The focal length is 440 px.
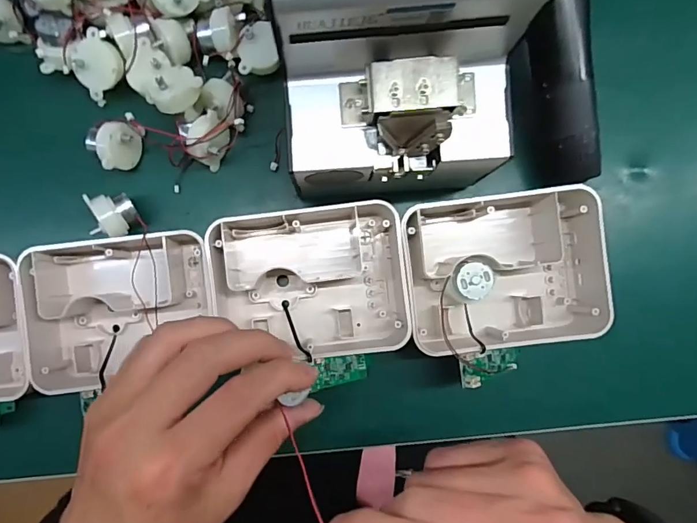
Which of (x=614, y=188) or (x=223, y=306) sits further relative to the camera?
(x=614, y=188)

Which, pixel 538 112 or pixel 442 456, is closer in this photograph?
pixel 442 456

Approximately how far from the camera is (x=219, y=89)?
0.301 metres

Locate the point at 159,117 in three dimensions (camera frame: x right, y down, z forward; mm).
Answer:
(-132, -99, 301)

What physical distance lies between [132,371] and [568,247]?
0.295 m

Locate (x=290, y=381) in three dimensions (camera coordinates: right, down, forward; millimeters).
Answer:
(-28, 56, 202)

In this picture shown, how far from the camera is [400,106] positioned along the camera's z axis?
233 millimetres

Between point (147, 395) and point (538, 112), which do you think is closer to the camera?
point (147, 395)

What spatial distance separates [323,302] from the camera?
32.3 centimetres

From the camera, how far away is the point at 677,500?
979 millimetres

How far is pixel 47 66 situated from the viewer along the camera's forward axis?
0.305m

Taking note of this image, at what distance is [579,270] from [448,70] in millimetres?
176

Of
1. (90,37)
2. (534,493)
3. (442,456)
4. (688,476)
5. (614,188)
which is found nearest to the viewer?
(534,493)

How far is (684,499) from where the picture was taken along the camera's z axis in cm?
96.9

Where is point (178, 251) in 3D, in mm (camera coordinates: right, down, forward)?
(-127, -7, 320)

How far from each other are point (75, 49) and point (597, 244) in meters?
0.372

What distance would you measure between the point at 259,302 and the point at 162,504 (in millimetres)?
162

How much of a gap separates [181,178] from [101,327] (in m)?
0.124

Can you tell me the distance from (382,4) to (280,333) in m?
0.211

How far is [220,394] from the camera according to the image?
0.184 meters

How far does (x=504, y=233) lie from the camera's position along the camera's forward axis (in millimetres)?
338

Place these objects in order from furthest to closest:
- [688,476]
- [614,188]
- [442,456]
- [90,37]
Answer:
[688,476]
[614,188]
[90,37]
[442,456]

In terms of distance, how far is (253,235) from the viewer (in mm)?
315
